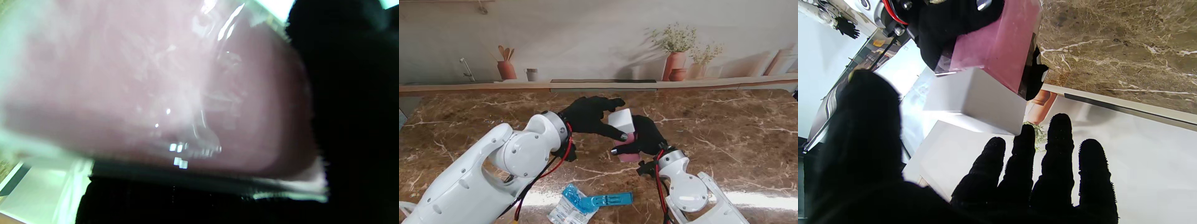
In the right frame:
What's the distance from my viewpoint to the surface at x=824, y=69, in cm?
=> Approx. 245.7 centimeters.
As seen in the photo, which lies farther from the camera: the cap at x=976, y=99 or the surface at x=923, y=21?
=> The surface at x=923, y=21.
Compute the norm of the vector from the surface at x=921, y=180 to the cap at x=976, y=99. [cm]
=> Approx. 99.1 centimeters.
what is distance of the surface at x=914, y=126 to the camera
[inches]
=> Approx. 83.1 inches.
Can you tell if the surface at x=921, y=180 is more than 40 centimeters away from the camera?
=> Yep.
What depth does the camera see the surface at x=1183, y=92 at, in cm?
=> Approx. 33.6 centimeters.
